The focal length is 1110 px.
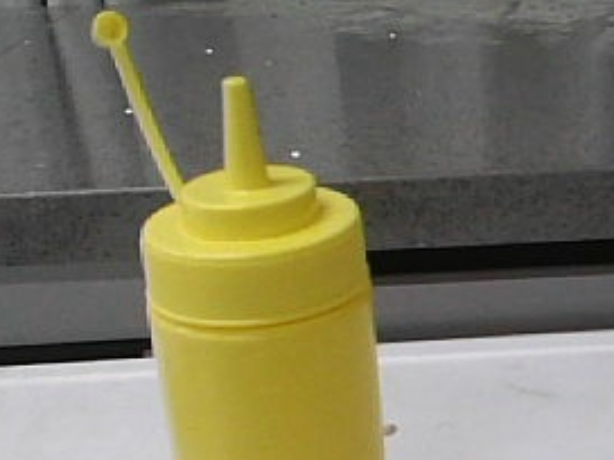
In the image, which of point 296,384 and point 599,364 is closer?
point 296,384

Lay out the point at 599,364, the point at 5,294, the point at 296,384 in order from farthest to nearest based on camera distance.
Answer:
the point at 5,294 > the point at 599,364 > the point at 296,384

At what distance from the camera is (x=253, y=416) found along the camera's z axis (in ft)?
0.986

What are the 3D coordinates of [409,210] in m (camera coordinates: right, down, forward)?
(0.052, -0.010, 0.566)

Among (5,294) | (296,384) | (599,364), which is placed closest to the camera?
(296,384)

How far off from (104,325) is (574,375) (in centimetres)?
25.5

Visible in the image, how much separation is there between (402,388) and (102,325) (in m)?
0.175

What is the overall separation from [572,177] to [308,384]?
295 millimetres

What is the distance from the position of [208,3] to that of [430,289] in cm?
65.9

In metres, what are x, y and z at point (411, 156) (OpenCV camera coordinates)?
(0.057, -0.040, 0.603)

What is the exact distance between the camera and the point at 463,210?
56.4cm

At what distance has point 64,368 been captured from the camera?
2.003ft

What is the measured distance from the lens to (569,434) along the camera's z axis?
1.628 ft

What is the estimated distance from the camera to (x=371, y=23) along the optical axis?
99.9 cm

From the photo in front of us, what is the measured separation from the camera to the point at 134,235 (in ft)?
1.913

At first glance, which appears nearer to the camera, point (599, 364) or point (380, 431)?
point (380, 431)

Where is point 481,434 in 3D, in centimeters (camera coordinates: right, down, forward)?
(8.0, 9.4, 50.4)

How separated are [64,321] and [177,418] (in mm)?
320

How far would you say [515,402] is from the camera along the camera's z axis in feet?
1.730

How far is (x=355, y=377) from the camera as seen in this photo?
0.310m

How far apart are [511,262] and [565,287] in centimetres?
3.3

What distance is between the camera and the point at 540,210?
56.1cm

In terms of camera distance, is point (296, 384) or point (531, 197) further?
point (531, 197)
